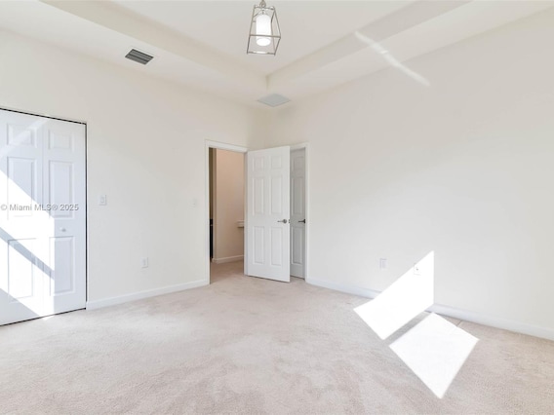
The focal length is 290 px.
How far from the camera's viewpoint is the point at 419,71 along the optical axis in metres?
3.31

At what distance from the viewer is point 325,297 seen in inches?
146

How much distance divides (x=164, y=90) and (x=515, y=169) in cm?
398

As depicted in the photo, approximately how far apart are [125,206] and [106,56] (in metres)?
1.68

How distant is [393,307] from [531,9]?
3064 millimetres

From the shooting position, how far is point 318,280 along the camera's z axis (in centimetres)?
428

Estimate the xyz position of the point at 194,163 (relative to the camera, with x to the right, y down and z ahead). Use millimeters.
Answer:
(-1178, -630, 4044)

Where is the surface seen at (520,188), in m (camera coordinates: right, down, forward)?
(2.20, -0.17, 2.71)

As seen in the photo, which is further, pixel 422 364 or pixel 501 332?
pixel 501 332

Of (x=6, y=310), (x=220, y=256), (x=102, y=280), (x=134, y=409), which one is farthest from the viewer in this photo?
(x=220, y=256)

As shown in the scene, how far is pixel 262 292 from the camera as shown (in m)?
3.87

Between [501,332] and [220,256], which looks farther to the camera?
[220,256]

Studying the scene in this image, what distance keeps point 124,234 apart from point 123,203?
1.23 ft

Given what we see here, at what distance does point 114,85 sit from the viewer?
329cm

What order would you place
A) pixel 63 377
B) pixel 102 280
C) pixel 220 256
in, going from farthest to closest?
pixel 220 256, pixel 102 280, pixel 63 377

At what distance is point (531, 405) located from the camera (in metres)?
1.72

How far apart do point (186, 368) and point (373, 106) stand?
3487 millimetres

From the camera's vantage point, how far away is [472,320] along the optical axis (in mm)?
2940

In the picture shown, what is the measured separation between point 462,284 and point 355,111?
240cm

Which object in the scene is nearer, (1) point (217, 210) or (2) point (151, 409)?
(2) point (151, 409)

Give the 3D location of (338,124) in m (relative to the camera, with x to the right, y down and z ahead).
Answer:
(0.86, -1.16, 4.06)

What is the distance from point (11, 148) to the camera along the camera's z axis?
8.65 ft

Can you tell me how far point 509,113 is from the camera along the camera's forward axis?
2.76 metres
